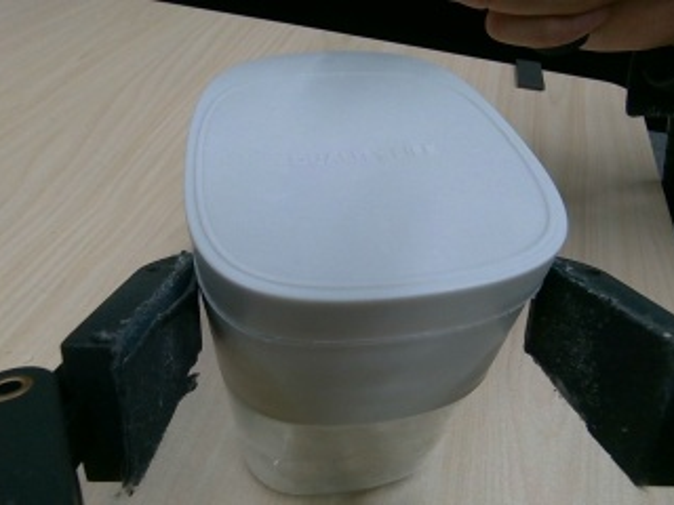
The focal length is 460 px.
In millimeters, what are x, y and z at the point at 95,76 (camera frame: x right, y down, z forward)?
(-182, -133, 338)

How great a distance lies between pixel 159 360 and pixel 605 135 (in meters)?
0.344

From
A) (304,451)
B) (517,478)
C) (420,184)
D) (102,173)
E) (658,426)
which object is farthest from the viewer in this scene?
(102,173)

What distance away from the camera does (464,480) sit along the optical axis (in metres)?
0.164

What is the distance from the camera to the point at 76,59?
1.162 feet

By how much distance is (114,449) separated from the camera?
0.066 meters

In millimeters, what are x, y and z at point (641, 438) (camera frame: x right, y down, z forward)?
(45, 28, 69)

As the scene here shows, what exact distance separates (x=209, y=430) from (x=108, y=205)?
0.144 meters

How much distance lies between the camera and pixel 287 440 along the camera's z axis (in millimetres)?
118

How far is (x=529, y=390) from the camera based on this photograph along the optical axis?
0.620ft

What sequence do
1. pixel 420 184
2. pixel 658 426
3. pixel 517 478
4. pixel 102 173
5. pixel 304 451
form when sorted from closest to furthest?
pixel 658 426 < pixel 420 184 < pixel 304 451 < pixel 517 478 < pixel 102 173

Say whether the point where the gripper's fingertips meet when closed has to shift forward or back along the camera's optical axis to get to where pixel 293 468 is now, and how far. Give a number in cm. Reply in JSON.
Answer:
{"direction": "forward", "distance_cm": 2.2}

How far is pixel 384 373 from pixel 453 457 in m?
0.099

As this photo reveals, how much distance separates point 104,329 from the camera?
0.214ft

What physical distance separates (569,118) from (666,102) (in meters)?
0.115

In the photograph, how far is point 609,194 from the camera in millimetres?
279

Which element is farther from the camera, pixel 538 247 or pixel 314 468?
pixel 314 468

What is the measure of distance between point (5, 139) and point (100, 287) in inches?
5.91

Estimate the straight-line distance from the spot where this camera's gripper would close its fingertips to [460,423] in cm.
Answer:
9.6

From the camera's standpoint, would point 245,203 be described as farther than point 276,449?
No

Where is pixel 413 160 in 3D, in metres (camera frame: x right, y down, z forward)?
(0.017, -0.021, 0.104)

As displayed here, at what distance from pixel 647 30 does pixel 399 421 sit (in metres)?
0.193

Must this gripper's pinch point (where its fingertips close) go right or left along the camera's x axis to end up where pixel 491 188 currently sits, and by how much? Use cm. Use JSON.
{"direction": "right", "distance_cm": 2.7}

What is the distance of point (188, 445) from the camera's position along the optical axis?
0.166m

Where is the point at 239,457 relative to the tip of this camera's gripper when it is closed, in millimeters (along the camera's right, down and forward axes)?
(-42, 67, 50)

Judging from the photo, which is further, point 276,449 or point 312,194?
point 276,449

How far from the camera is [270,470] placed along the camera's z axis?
0.144 m
